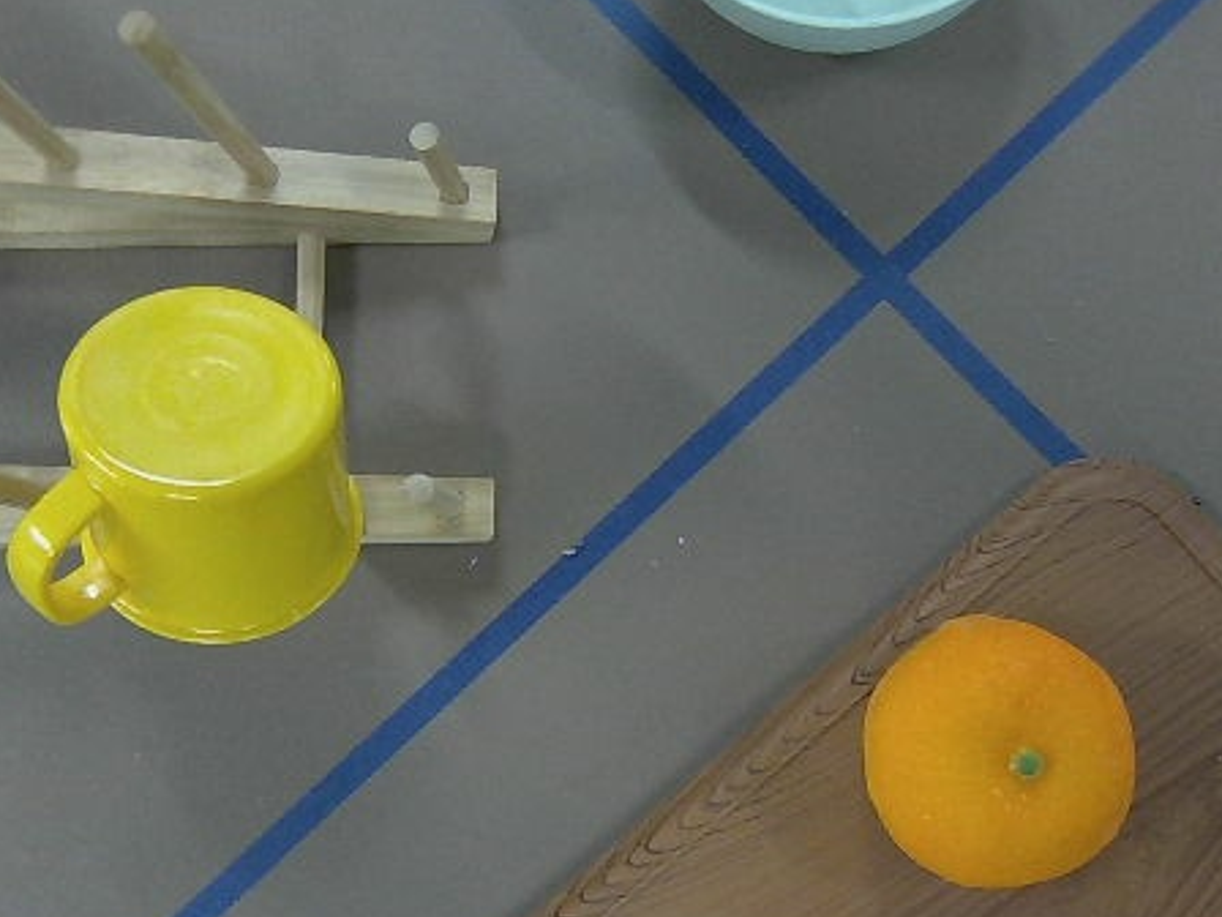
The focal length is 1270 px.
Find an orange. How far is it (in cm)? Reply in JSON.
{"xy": [999, 746], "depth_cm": 32.9}
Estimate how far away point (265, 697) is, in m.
0.41
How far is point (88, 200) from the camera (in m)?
0.39
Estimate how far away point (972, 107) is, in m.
0.42
